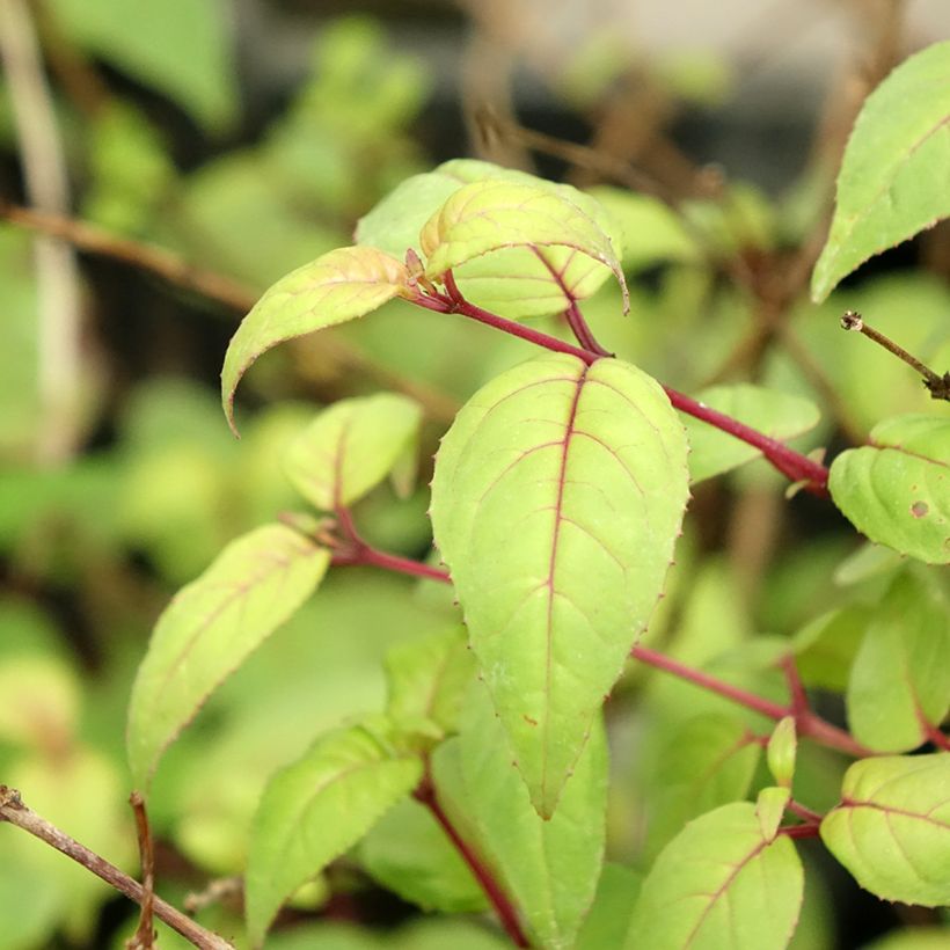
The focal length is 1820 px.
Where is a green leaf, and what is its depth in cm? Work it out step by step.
Position in the image: (560, 542)
Endpoints: (535, 806), (574, 358)
Size in the image = sqrt((574 - 535)^2 + (806 - 358)^2) = 450 px
True size ≈ 3.9 cm
Distance = focal length * true size / size in the image = 1820 * 3.9 / 450 = 15.8 cm
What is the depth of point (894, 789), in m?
0.177
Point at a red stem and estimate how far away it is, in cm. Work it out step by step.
Position in the image: (649, 656)
Endpoints: (338, 554), (871, 753)
Size in the image = sqrt((871 - 338)^2 + (753 - 554)^2) = 569 px
True size ≈ 6.5 cm
Distance = focal length * true size / size in the image = 1820 * 6.5 / 569 = 20.8 cm
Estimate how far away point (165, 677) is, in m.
0.194
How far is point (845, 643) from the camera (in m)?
0.227
